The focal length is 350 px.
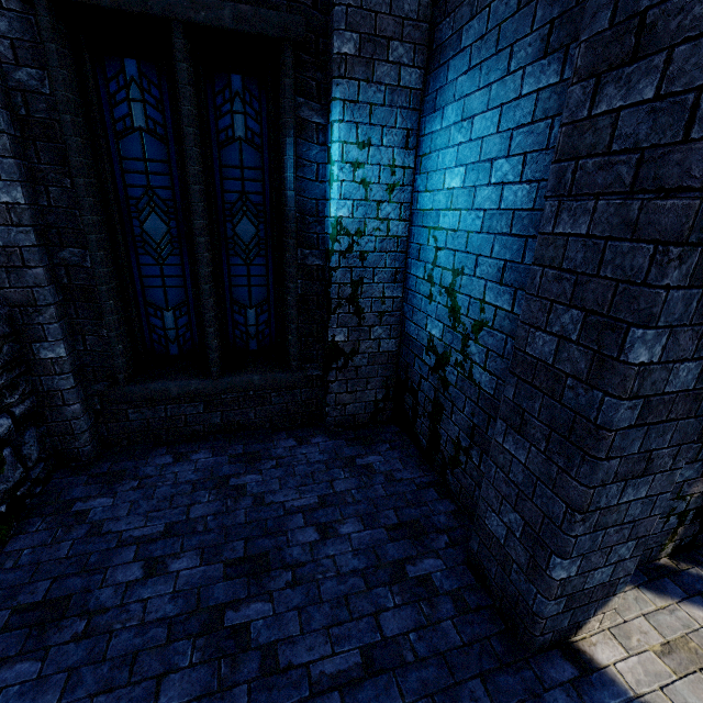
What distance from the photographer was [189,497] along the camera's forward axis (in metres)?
3.75

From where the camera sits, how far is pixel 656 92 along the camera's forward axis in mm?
1529

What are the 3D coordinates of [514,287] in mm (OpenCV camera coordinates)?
(1301, -512, 2803)

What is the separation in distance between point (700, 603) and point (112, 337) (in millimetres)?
6055

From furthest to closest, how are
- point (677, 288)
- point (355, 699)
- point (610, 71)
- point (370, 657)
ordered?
point (370, 657)
point (355, 699)
point (610, 71)
point (677, 288)

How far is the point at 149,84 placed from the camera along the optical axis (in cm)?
359

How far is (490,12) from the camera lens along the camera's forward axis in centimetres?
286

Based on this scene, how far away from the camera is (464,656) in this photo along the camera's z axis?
2486 mm

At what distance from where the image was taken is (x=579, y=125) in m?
1.88

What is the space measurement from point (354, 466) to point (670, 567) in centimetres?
314

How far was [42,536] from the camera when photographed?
3.23 m

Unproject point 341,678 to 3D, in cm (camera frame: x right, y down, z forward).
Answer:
(-7, 217, 234)

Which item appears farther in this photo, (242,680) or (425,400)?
(425,400)

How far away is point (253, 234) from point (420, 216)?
6.74 feet

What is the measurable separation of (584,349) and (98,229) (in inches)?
172

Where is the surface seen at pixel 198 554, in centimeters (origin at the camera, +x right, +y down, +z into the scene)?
(-137, 181, 313)

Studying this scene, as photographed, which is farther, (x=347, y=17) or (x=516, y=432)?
(x=347, y=17)

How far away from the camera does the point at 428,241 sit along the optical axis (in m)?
4.04

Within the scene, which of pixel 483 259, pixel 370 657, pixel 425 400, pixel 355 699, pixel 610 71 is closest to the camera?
pixel 610 71

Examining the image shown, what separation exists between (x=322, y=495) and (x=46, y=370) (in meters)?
3.19

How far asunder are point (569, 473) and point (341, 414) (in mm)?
3202

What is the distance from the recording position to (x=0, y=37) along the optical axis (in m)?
2.95

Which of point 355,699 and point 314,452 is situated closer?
point 355,699
